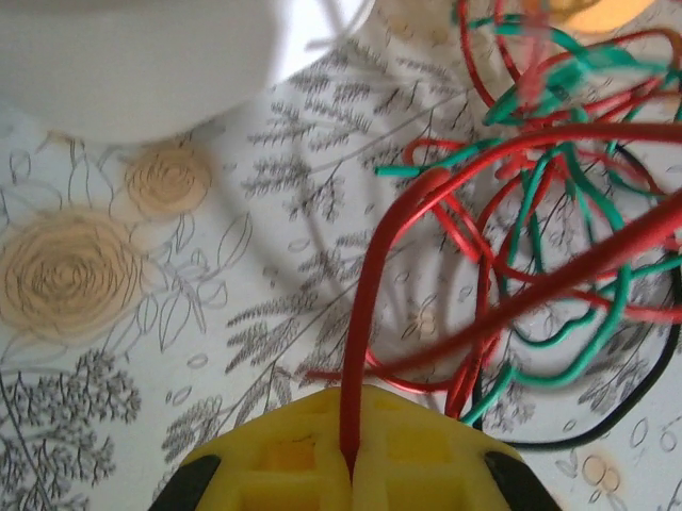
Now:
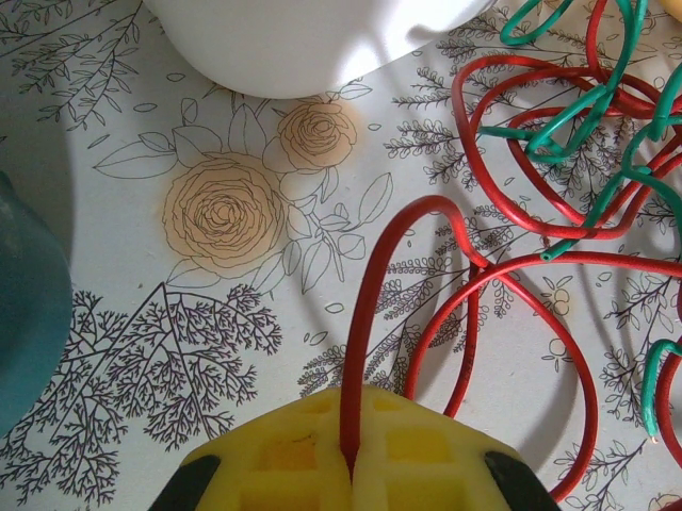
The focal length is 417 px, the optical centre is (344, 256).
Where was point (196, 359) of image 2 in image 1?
[41, 442]
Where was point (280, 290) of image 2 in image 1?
[137, 350]
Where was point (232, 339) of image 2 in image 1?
[84, 412]
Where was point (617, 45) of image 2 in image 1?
[461, 70]
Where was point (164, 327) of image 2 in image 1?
[0, 413]
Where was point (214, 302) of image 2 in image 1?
[61, 375]
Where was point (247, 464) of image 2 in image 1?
on the gripper
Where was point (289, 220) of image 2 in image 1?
[142, 275]
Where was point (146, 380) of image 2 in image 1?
out of view
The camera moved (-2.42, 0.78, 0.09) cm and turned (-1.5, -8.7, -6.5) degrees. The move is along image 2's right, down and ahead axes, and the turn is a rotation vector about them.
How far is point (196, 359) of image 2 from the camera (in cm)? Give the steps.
Same point in image 1: (41, 442)
Lens distortion: small
Without the rotation = (41, 442) rotated by (1.5, 8.7, 6.5) degrees = (115, 384)
Disparity in x = 115 - 196 = -81 px
Pixels from centre = 115 - 344 = -229 px
Depth = (focal length × move right - pixels from centre × move ahead) / disparity = (417 × (-2.42) - (-229) × 0.09) / (-81) = (-1009.14 - (-20.61)) / (-81) = -988.53 / (-81) = 12.2 cm
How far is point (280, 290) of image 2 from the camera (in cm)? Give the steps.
Same point in image 1: (137, 350)
Lens distortion: small
Without the rotation = (137, 350) rotated by (1.5, 8.7, 6.5) degrees = (204, 314)
Disparity in x = 204 - 280 = -76 px
Pixels from centre = 204 - 344 = -140 px
Depth = (focal length × move right - pixels from centre × move ahead) / disparity = (417 × (-2.42) - (-140) × 0.09) / (-76) = (-1009.14 - (-12.6)) / (-76) = -996.54 / (-76) = 13.1 cm
